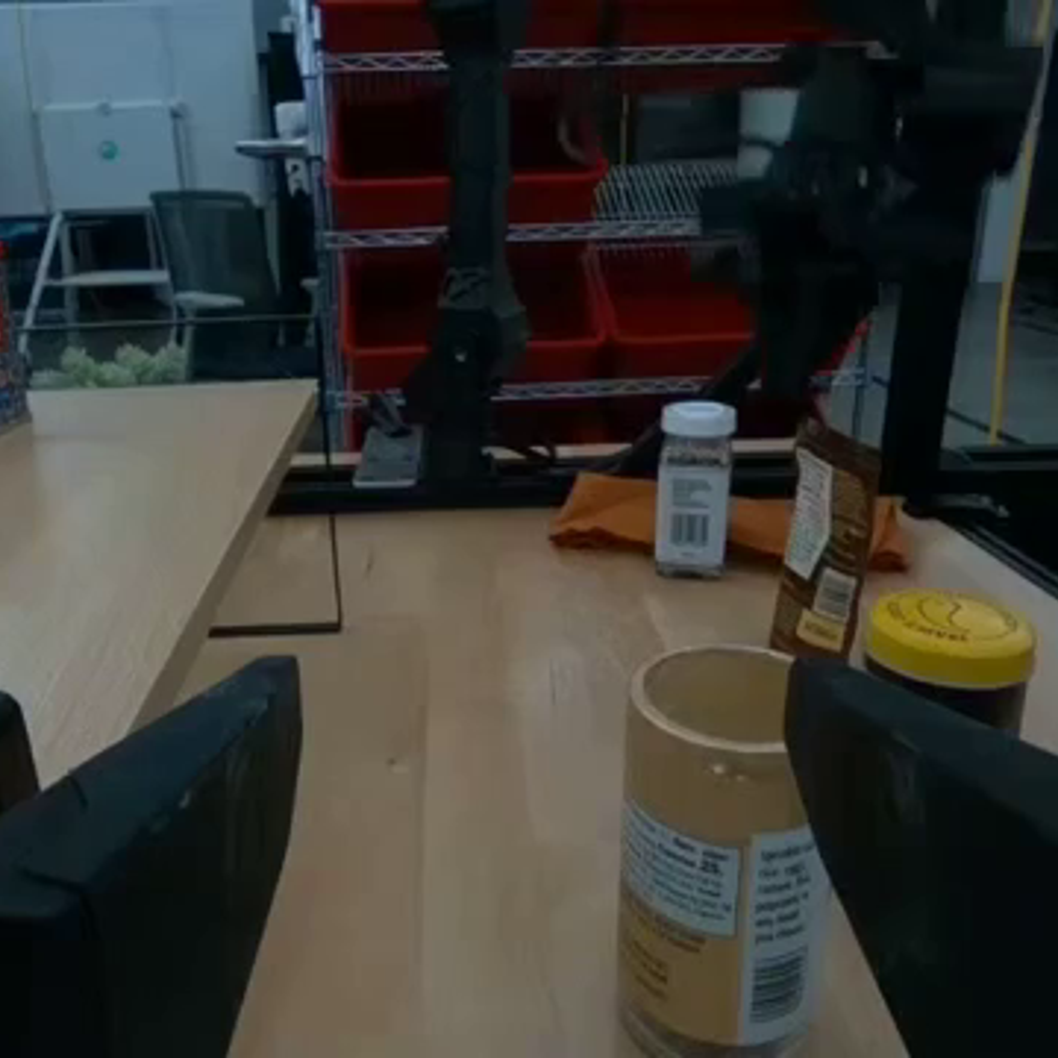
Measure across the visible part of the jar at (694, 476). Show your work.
True span ≈ 11.1 cm
Edges: (686, 573), (701, 400)
Span in pixels = √((701 - 686)² + (573 - 400)²) = 174 px
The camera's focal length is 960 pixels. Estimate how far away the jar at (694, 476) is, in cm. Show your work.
Depth = focal length × true span / span in pixels = 960 × 11.1 / 174 = 61.2 cm
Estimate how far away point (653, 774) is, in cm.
24.9
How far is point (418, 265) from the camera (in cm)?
197.3
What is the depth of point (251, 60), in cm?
447.4
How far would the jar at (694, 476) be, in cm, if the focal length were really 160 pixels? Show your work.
Depth = focal length × true span / span in pixels = 160 × 11.1 / 174 = 10.2 cm
